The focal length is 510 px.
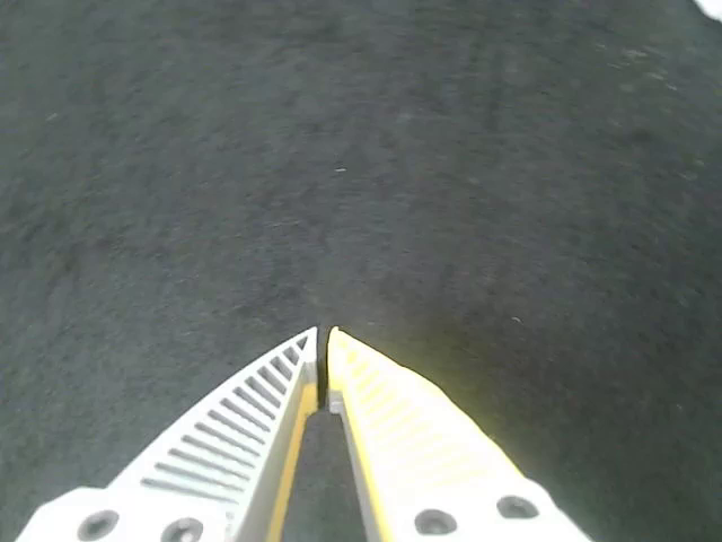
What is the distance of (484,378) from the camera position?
6.53 inches

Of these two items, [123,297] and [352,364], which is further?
[123,297]

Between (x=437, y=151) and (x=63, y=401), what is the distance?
0.499 feet

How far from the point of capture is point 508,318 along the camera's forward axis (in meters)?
0.17

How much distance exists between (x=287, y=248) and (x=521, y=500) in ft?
0.39

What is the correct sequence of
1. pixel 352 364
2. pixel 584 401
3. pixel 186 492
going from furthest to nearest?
pixel 584 401 > pixel 352 364 > pixel 186 492

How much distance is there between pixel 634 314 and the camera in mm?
166

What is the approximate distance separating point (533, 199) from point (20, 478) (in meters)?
0.20

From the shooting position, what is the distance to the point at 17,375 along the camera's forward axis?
0.18m

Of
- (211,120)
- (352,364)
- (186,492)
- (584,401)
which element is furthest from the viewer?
(211,120)

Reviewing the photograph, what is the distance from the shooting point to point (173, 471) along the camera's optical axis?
8.3cm

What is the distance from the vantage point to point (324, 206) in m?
0.18

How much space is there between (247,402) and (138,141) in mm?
122

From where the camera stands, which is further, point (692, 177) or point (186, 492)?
point (692, 177)

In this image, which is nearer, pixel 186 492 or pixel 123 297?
pixel 186 492

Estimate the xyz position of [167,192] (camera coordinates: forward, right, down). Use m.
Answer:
(0.181, -0.064, -0.025)

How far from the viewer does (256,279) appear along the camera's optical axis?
0.574ft

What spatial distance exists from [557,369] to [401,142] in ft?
0.30

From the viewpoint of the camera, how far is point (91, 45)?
19.1 centimetres

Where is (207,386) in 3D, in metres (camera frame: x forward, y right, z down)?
(0.171, -0.047, 0.041)

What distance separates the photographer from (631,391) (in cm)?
16.3

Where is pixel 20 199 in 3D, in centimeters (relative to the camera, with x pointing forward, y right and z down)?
(18.4, -11.7, -2.3)

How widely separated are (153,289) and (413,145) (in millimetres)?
102
